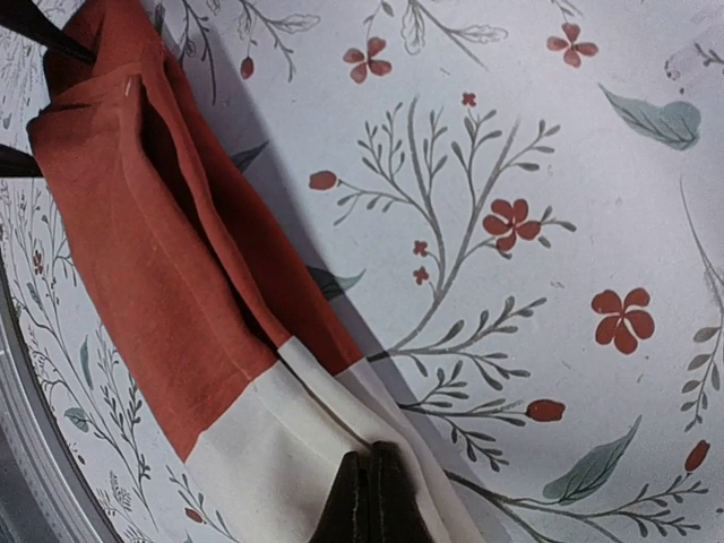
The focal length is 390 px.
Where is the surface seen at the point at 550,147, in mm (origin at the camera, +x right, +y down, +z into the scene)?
(44, -28, 81)

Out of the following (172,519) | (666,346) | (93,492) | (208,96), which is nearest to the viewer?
(666,346)

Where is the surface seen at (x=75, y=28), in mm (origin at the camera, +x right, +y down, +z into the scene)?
(-153, -127, 136)

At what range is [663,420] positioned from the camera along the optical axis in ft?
0.237

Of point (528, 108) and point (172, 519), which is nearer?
point (528, 108)

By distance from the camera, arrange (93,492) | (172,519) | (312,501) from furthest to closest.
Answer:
(93,492) → (172,519) → (312,501)

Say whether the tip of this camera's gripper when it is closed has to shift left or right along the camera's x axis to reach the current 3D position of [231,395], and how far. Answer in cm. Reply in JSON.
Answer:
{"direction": "left", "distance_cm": 4.0}

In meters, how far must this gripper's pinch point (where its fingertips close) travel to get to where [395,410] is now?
0.017

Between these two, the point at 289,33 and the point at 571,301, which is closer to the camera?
the point at 571,301

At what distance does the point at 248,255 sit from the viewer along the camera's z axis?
10.4cm

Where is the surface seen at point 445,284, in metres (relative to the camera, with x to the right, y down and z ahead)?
(0.020, 0.004, 0.092)

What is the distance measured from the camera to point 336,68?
9.9 cm

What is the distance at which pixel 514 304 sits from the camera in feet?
0.282

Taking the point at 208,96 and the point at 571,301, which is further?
the point at 208,96

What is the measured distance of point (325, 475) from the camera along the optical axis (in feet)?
0.314

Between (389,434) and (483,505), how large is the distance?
0.036 meters

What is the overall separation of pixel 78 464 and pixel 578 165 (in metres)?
0.287

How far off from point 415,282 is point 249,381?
0.174ft

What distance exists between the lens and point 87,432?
162mm

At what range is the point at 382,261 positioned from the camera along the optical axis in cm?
9.7

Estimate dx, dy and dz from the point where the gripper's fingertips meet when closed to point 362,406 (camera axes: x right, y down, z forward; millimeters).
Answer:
(-2, -17, 1)

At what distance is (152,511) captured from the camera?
0.480 ft

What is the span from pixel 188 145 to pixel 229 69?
0.113 feet

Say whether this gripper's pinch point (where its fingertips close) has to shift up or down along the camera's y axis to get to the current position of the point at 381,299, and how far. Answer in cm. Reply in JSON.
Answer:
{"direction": "up", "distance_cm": 4.5}

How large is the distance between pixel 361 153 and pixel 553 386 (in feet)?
0.250

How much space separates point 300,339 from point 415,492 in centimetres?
5.1

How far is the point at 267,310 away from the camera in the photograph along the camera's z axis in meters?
0.098
